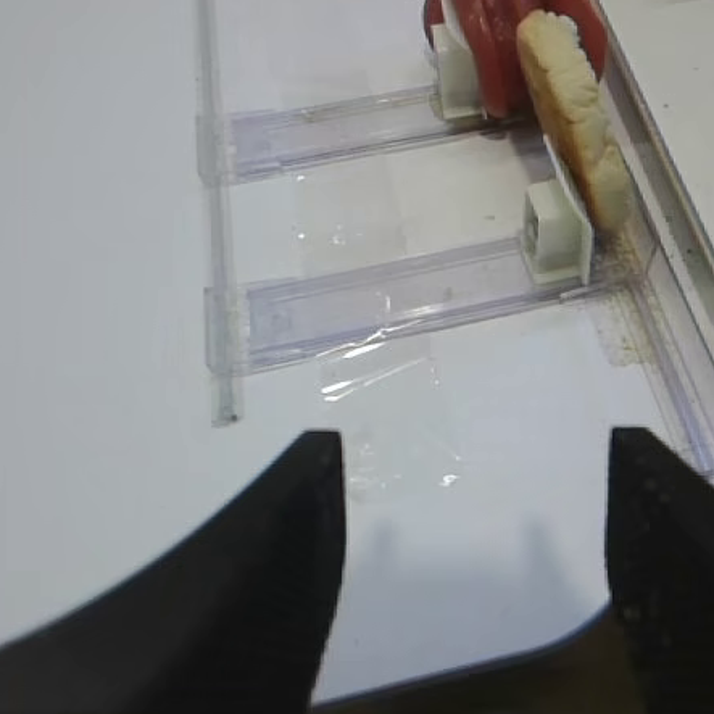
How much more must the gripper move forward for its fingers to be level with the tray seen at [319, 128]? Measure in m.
Around 0.284 m forward.
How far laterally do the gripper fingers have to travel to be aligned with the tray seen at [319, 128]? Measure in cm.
Something like 7.1 cm left.
